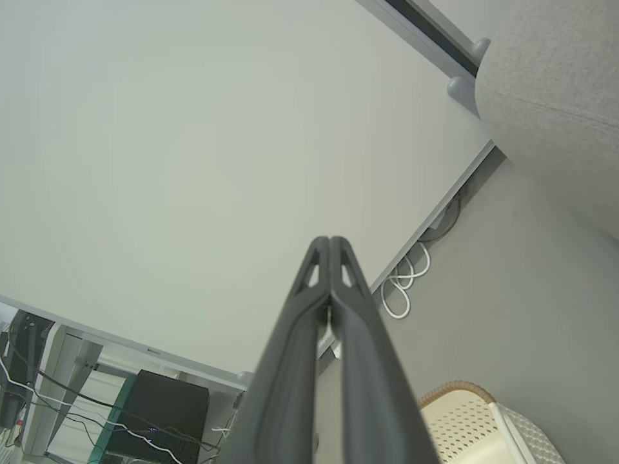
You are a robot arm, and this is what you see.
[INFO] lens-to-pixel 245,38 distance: 560 mm.
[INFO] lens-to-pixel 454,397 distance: 423 mm.
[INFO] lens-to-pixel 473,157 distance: 686 mm.
